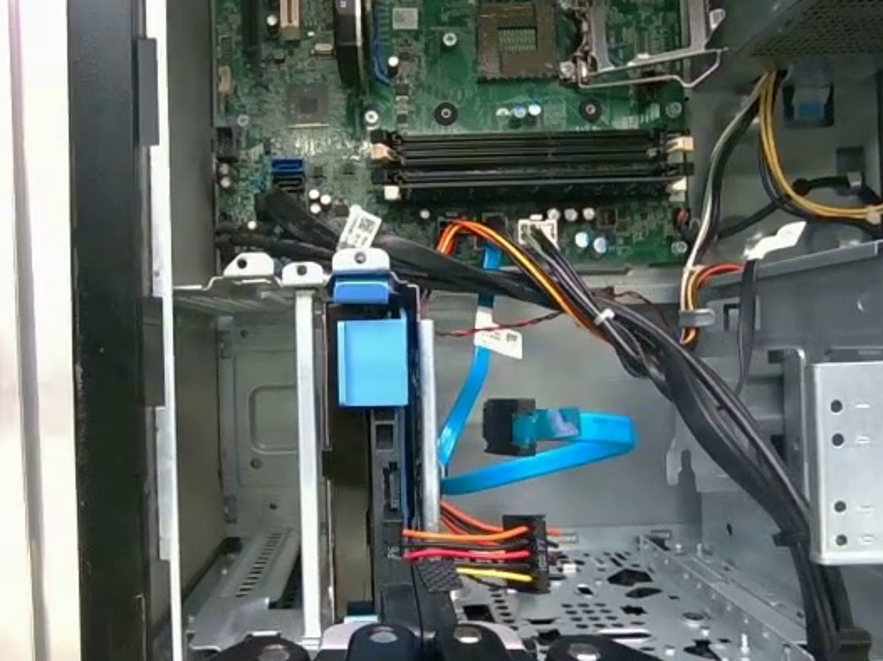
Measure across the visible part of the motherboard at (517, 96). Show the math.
Actual size ≈ 24.5 cm
Edge pixels: (215, 96), (685, 96)
Size in the image = 685 − 215 = 470 px
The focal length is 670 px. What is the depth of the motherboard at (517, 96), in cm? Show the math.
Distance from the camera = focal length × actual size / size in the image = 670 × 24.5 / 470 = 34.9 cm
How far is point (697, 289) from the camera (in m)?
0.326
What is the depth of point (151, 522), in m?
0.192
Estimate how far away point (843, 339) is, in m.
0.234
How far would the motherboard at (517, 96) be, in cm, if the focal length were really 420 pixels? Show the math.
Distance from the camera = focal length × actual size / size in the image = 420 × 24.5 / 470 = 21.9 cm
